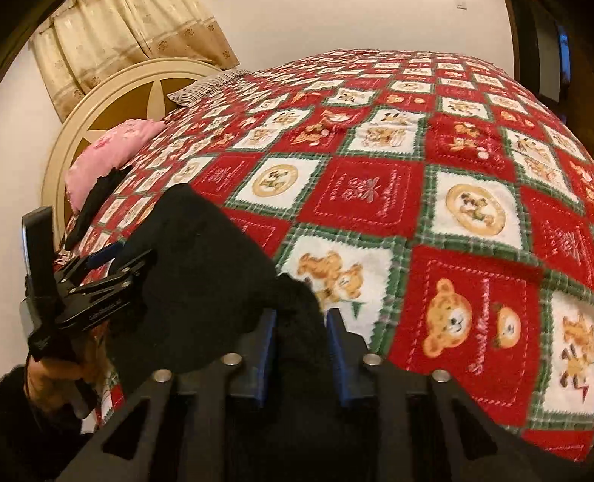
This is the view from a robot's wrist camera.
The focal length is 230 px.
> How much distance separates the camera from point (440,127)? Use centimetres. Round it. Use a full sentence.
The camera is separated from point (440,127) by 21cm.
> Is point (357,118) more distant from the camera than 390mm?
nope
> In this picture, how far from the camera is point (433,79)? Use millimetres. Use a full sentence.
From the lens, point (433,79) is about 349mm away.
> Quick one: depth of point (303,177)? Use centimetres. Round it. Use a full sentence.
The distance between the lens and point (303,177) is 22cm.
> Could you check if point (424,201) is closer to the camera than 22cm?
yep
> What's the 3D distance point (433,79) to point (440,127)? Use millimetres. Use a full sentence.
As the crow flies, point (433,79) to point (440,127) is 290mm.
